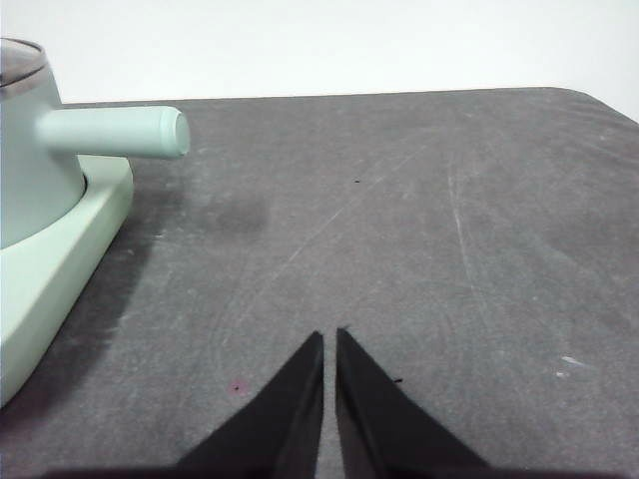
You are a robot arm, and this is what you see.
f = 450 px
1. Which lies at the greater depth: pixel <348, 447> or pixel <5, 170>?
pixel <5, 170>
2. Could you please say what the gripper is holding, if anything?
Nothing at all.
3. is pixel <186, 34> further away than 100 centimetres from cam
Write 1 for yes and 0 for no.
0
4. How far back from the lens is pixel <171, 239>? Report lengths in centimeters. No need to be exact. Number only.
37
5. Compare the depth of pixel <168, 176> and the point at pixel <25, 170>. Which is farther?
pixel <168, 176>
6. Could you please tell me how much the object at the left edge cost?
I'm afraid the photo can't tell me what that object cost.
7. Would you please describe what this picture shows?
A mostly bare, dark grey surface with some marks on it stretches toward a pale background, with a partly visible mint-green object with a rounded body, a thick cylindrical arm and a flat base at the left, and dark gripper fingertips at the bottom.
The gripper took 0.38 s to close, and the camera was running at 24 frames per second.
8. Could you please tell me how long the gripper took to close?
The gripper took 0.38 s to close.
